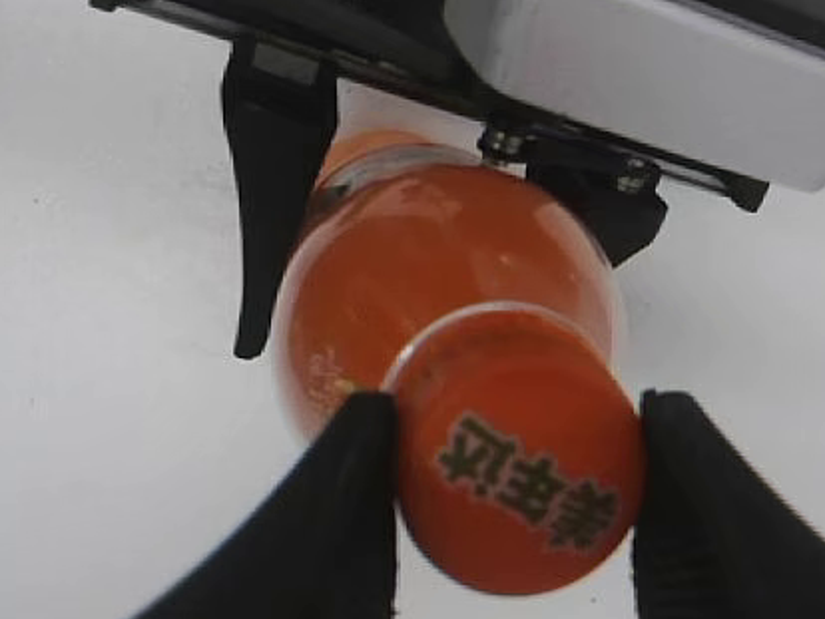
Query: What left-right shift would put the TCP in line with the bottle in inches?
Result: 0.4 inches to the left
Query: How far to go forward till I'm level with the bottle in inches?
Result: ~1.0 inches
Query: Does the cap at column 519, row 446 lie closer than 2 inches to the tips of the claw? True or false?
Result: true
